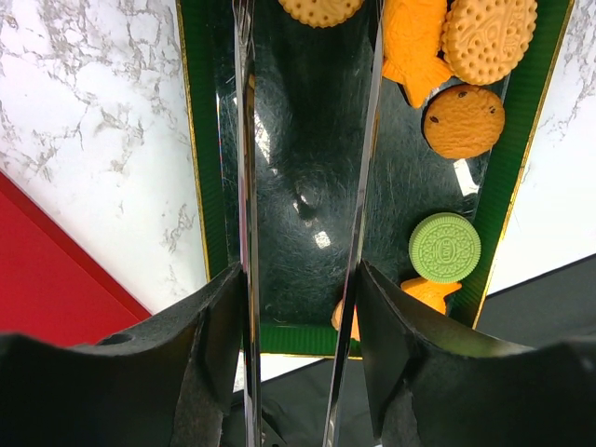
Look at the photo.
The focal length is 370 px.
the tray seen at 313,72 horizontal offset from tool tip (centimeters):
0.7 right
sideways move to the orange cookie seen at 464,120 (centimeters):
9.0 right
the green cookie seen at 443,241 sideways correction (centimeters):
8.9 right
camera depth of the tray seen at 313,72 (centimeters):
19.8
